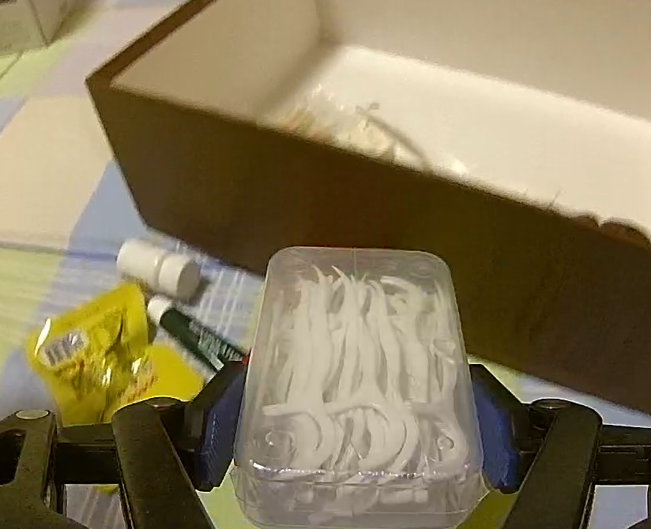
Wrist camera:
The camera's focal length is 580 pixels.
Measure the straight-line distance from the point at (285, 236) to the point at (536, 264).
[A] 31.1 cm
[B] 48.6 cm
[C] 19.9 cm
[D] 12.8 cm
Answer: D
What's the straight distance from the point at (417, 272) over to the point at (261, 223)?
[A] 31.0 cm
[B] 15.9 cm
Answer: B
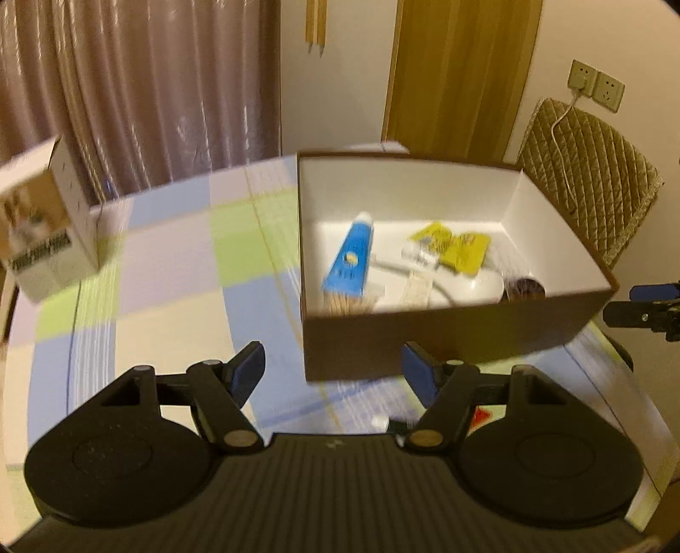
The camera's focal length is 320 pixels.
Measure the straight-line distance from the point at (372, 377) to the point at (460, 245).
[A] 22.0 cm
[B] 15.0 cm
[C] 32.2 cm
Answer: A
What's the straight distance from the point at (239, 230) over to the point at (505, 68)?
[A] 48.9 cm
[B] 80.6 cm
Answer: B
